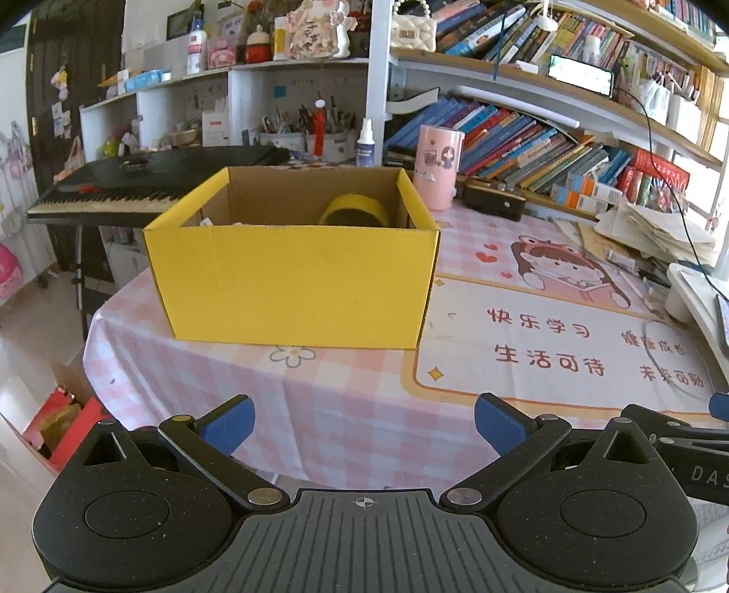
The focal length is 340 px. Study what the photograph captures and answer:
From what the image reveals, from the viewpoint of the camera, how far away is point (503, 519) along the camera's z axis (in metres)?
0.05

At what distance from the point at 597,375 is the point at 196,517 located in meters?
0.38

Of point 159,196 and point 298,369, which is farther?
point 159,196

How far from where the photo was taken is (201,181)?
66.2 centimetres

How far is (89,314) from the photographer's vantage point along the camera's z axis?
102.2 cm

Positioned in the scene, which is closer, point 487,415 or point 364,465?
point 487,415

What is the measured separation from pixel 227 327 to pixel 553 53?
34.66 inches

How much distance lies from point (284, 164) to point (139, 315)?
52.5 centimetres

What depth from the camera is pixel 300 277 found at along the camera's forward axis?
264 mm

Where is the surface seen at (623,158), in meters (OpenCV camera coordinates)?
(0.671, -0.405, 0.628)

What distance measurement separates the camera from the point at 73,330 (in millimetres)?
1241

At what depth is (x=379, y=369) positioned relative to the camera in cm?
29.7

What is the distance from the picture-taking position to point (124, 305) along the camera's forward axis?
0.34 metres

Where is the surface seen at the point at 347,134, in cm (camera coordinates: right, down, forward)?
(-5.4, -50.9, 86.8)

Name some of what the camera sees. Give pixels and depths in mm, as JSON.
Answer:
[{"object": "yellow cardboard box", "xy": [292, 278], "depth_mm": 265}, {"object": "keyboard", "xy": [137, 187], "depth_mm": 671}, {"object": "yellow tape roll", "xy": [353, 212], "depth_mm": 398}]

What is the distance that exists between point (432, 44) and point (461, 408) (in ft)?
2.38

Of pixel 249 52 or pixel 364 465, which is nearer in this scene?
pixel 364 465

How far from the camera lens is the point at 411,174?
743 mm
